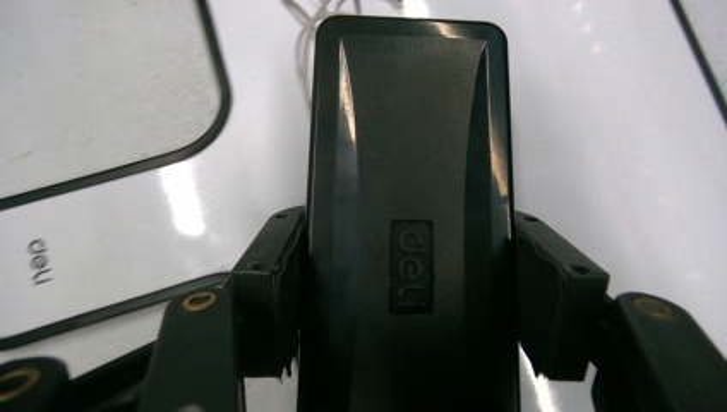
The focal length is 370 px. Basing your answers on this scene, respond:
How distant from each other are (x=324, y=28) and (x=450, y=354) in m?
0.072

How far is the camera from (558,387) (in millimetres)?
96

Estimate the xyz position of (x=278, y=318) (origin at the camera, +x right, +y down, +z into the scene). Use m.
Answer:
(-0.014, 0.019, 0.063)

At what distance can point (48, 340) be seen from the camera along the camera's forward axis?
0.343ft

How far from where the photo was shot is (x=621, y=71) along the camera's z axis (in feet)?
0.419

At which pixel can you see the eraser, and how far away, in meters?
(408,198), 0.076 meters

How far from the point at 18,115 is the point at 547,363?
0.158 metres

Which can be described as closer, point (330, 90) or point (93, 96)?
point (330, 90)

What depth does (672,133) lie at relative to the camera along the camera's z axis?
0.126 m

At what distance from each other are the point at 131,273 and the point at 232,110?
5.6 centimetres

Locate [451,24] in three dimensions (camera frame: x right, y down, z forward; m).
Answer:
(0.019, -0.039, 0.080)

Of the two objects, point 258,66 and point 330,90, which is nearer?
point 330,90

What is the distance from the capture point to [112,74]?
0.390 ft

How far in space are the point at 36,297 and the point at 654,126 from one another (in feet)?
0.652

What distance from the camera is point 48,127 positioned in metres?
0.115

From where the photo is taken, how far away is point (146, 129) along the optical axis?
117 millimetres

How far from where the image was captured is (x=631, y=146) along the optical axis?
0.124 metres
